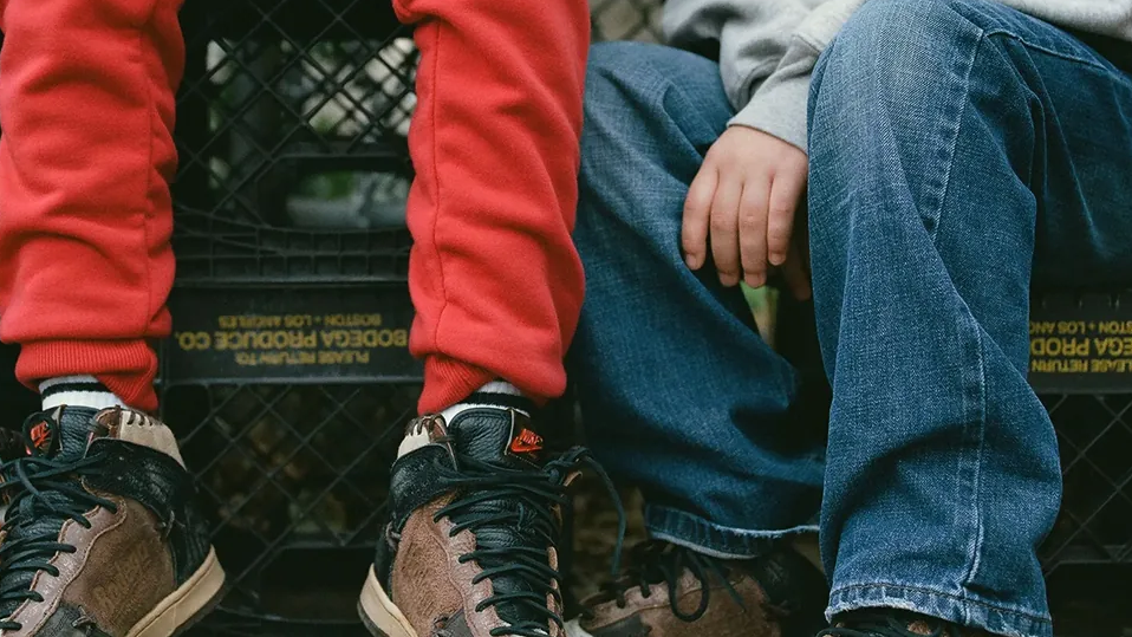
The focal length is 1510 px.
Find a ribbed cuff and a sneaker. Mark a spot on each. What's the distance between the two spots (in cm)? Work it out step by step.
Ribbed cuff: at (97, 362), depth ≈ 117.0 cm
Sneaker: at (486, 606), depth ≈ 109.0 cm
Difference across the image ≈ 34.6 cm
Depth difference = 117.0 - 109.0 = 8.0 cm
Straight-line distance = √(difference across the image² + depth difference²) = √(34.6² + 8.0²) = 35.5 cm
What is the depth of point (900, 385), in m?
1.067
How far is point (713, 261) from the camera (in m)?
1.273
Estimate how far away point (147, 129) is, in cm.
118.7
